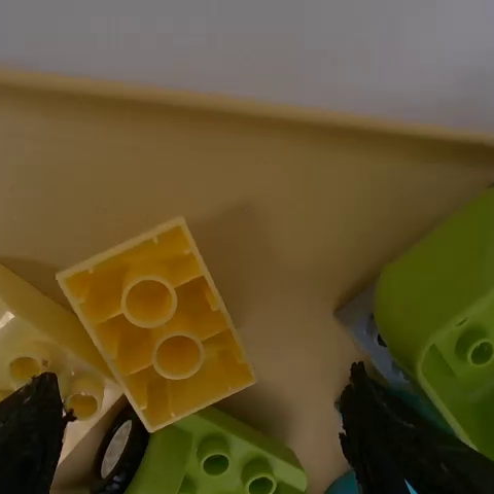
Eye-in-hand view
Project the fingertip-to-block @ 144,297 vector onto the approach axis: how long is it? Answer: 17 millimetres
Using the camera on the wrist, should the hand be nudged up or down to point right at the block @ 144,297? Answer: Up
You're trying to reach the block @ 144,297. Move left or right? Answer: Left
